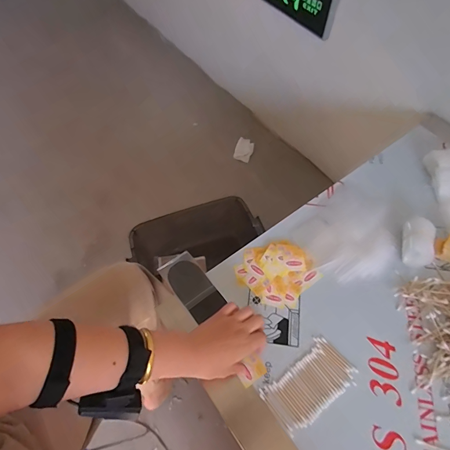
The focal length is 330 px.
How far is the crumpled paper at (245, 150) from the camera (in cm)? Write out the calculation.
Edges: (248, 139), (240, 161)
Real size ≈ 9.8 cm
Size in pixels = sqrt((248 - 240)^2 + (161 - 139)^2) = 23 px
Depth = focal length * real size / size in pixels = 330 * 9.8 / 23 = 140.6 cm
